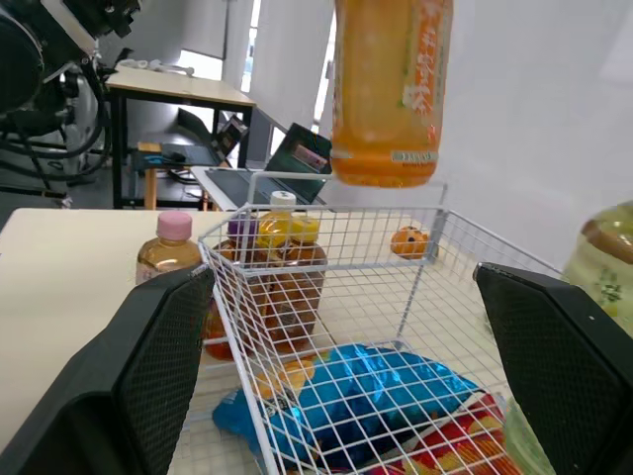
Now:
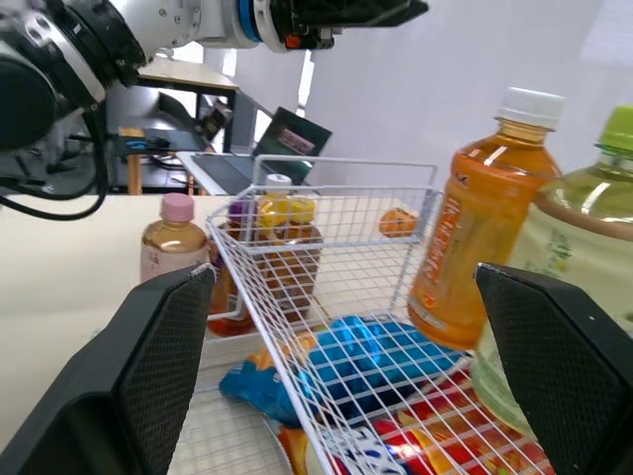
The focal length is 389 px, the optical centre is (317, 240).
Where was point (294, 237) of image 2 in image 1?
[293, 259]
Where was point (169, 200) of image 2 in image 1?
[165, 218]
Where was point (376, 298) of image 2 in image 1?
[381, 326]
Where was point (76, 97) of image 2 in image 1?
moved
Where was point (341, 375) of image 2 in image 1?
[337, 413]
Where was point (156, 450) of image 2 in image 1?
on the gripper
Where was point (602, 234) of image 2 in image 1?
out of view
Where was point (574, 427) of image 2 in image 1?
on the gripper
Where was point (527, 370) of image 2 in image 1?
on the gripper
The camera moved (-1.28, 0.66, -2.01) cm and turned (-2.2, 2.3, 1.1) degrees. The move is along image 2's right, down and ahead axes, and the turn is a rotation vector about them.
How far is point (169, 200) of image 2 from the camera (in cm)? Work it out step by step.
Same point in image 1: (165, 218)
Lens distortion: small
With the camera's turn undone = (165, 218) rotated by (2.2, -2.3, -1.1) degrees = (146, 206)
Parallax in x = 146 - 169 = -23 px
Pixels from centre = 146 - 317 = -171 px
Depth = (focal length × move right - pixels from centre × move ahead) / parallax = (389 × (-1.28) - (-171) × (-2.01)) / (-23) = (-497.92 - 343.71) / (-23) = -841.63 / (-23) = 36.6 cm
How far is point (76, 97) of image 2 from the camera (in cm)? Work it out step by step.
Same point in image 1: it moved, so can't triangulate
Estimated depth ≈ 25.8 cm
